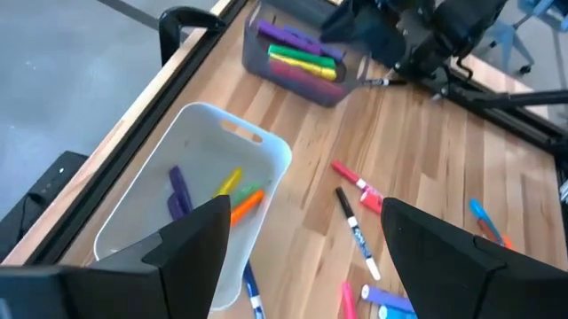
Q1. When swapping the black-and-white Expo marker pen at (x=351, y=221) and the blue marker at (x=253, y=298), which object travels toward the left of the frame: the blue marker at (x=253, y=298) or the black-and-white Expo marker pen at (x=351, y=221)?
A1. the black-and-white Expo marker pen

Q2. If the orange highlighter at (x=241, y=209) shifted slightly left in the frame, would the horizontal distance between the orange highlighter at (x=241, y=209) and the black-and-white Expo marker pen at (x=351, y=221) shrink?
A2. no

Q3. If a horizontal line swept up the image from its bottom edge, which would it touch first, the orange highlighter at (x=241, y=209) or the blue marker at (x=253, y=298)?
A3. the blue marker

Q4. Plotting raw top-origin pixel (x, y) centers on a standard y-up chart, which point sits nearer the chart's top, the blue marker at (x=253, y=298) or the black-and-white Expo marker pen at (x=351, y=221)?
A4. the blue marker

